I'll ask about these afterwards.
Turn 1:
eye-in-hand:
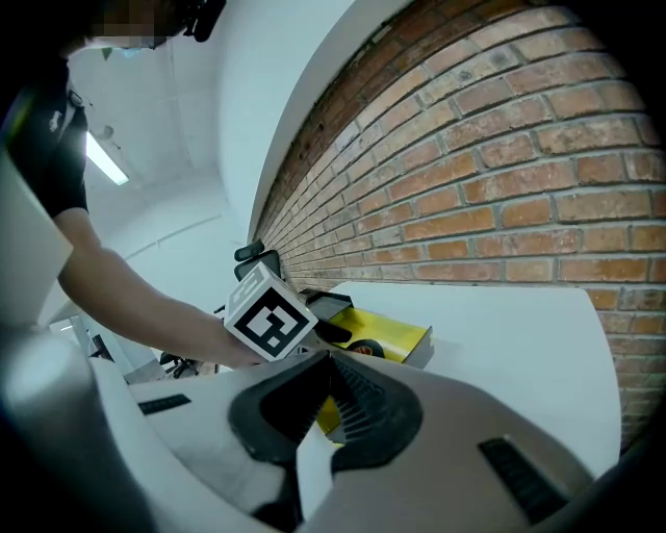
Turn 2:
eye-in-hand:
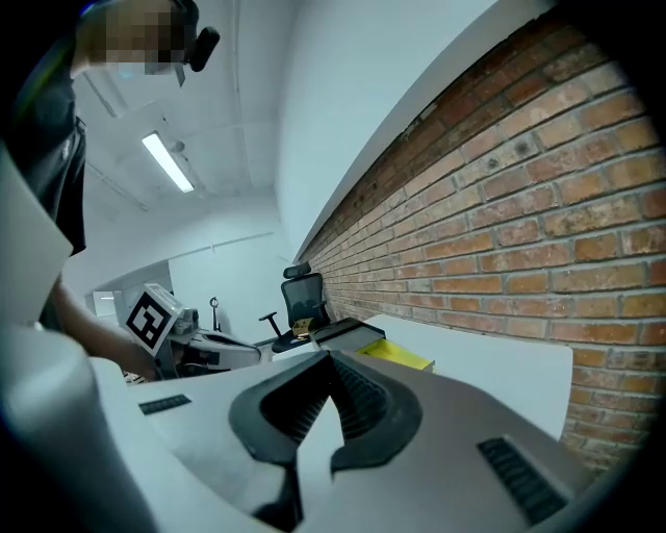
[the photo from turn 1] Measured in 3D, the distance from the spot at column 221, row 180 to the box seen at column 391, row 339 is 344.2 centimeters.
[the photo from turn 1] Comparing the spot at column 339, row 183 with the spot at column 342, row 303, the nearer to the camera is the spot at column 342, row 303.
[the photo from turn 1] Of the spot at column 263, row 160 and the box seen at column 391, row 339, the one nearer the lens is the box seen at column 391, row 339.
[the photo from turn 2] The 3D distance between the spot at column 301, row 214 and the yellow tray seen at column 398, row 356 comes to 135.2 centimeters.
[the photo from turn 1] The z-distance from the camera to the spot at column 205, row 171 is 211.6 centimeters.
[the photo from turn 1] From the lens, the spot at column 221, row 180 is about 227.8 centimeters away.
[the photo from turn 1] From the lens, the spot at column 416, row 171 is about 31.2 centimeters away.
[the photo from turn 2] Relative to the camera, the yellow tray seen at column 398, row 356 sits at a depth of 40.0 centimeters.
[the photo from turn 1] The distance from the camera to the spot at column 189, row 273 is 202.7 centimeters.
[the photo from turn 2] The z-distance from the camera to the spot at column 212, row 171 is 193.6 centimeters.
